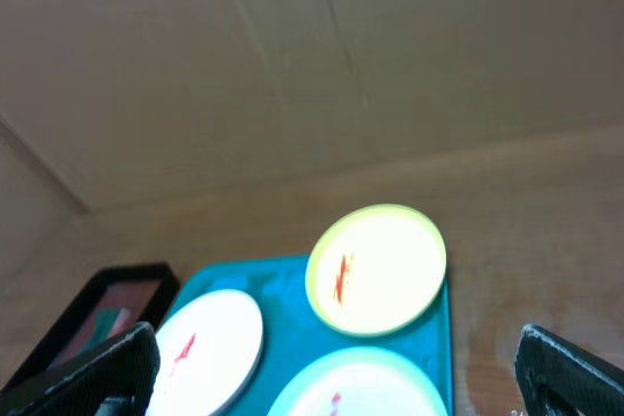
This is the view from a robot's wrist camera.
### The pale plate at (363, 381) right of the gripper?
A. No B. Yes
B. Yes

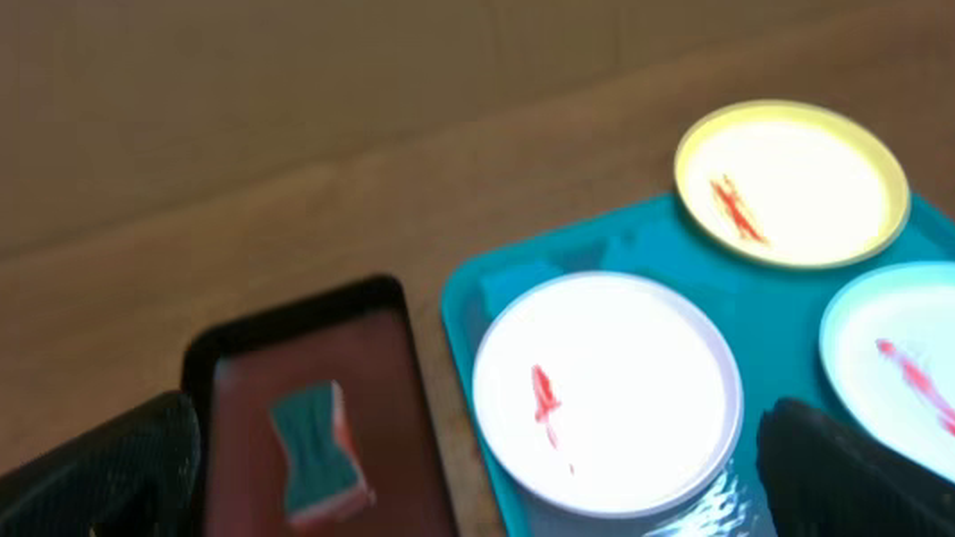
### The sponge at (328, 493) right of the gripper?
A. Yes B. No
B. No

